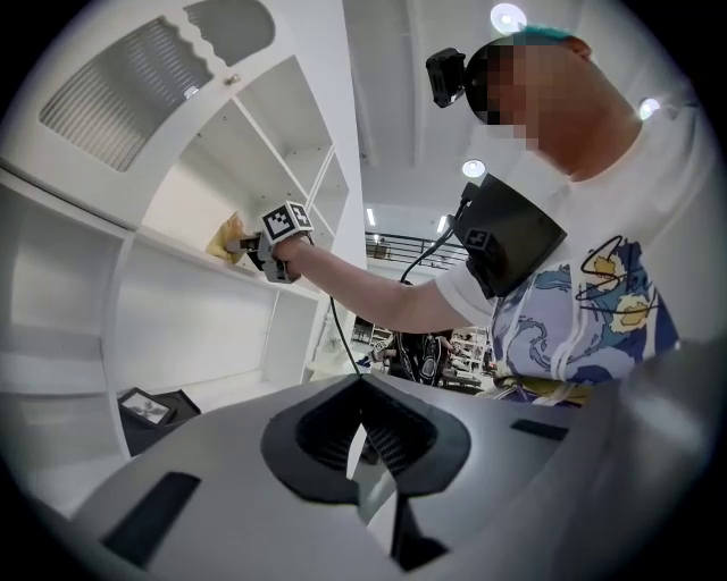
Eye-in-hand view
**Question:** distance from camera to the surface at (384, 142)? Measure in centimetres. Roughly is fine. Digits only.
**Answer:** 355

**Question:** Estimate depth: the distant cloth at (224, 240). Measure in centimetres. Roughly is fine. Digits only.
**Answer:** 32

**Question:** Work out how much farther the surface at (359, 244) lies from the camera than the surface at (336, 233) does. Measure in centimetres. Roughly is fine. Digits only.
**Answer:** 137

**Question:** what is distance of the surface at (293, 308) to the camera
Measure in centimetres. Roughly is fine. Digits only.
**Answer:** 81

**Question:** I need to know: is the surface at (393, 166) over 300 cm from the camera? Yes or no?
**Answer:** yes

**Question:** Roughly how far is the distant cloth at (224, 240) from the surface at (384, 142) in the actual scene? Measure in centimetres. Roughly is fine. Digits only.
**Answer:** 495

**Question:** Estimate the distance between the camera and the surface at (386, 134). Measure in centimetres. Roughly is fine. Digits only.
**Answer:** 335

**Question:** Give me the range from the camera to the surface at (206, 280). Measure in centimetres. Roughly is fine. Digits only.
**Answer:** 46

